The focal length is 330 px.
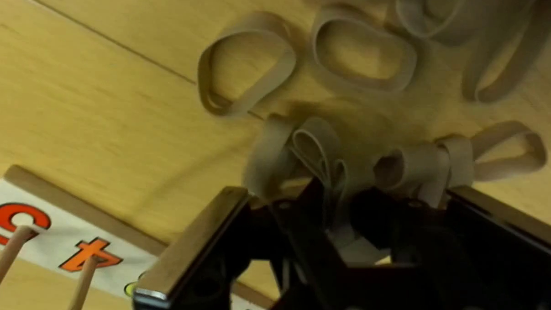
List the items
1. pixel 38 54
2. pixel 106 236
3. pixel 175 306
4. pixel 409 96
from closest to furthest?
pixel 175 306
pixel 38 54
pixel 409 96
pixel 106 236

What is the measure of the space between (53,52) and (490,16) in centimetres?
18.6

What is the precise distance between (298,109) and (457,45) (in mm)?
78

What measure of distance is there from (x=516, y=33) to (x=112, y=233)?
231mm

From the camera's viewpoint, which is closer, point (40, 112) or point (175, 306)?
point (175, 306)

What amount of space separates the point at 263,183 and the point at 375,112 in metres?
0.07

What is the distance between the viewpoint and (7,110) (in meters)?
0.15

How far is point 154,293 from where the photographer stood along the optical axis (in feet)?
0.27

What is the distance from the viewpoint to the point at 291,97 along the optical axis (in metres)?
0.16

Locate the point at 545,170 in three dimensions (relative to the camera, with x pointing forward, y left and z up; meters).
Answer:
(0.214, -0.173, -0.010)

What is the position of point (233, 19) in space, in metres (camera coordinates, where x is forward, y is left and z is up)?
(0.137, 0.017, 0.055)

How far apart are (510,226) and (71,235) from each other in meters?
0.21

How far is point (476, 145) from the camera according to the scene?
0.19 meters

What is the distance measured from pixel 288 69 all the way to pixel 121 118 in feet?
0.27

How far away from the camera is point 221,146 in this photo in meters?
0.18

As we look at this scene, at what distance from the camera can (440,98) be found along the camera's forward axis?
6.74 inches

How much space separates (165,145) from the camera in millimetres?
173

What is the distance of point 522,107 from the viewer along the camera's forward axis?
0.18 meters

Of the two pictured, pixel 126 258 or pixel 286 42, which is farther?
pixel 126 258

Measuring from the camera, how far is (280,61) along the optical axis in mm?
150

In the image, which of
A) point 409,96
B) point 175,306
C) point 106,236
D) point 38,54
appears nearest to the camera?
point 175,306

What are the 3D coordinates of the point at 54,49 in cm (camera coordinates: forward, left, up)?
(13.7, 9.0, 4.3)

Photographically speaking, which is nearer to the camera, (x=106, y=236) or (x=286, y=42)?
(x=286, y=42)
